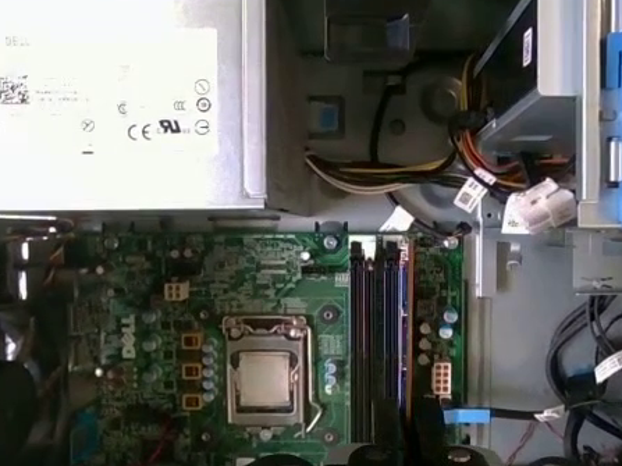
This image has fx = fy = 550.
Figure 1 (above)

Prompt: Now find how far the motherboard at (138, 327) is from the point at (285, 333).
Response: 3.6 in

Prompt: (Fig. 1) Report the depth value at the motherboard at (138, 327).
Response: Around 13.5 in.

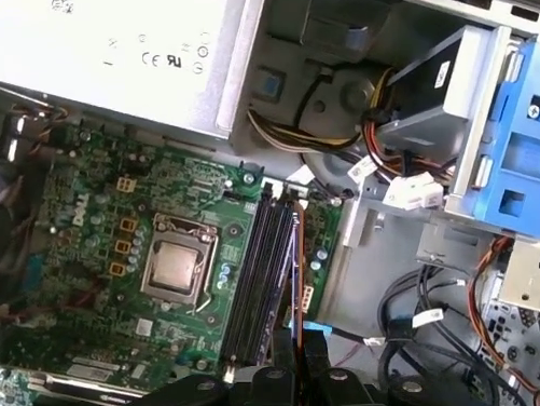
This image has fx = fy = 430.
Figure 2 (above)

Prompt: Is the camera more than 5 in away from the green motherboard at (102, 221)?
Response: Yep

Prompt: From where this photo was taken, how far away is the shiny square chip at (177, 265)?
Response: Roughly 13.2 in from the viewpoint.

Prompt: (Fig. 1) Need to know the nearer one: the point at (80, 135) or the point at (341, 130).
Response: The point at (80, 135) is in front.

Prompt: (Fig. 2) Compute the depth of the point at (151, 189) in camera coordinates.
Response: About 13.3 in from the camera.

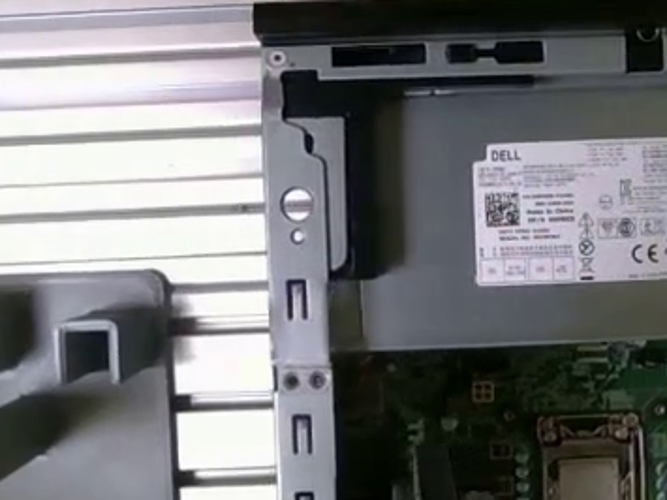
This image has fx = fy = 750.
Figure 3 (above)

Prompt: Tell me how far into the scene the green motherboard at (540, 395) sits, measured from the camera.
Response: Close to 14.3 in.

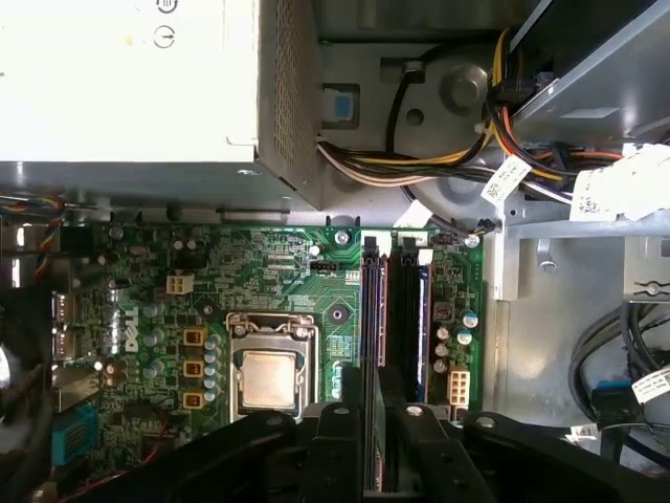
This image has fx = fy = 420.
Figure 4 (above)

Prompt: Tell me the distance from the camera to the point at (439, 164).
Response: That's 9.1 in.

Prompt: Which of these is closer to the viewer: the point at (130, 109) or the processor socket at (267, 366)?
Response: the point at (130, 109)

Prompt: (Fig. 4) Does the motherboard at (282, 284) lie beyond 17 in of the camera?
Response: Nope

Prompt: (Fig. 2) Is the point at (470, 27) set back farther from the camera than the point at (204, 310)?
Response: Nope

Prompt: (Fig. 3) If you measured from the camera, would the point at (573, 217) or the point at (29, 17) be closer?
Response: It's the point at (573, 217).

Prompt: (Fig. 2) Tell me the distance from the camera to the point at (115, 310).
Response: Looks like 13.4 in.

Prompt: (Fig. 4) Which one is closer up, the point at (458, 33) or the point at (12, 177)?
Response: Closer: the point at (12, 177)

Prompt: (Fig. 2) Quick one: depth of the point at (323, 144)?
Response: It's roughly 13.5 in from the lens.

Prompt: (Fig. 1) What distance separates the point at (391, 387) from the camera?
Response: Estimated at 12.7 in.

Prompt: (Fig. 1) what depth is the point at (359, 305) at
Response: Maybe 12.7 in.

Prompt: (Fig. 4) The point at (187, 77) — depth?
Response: Around 3.6 in.

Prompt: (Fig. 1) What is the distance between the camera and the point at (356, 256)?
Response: Around 12.3 in.

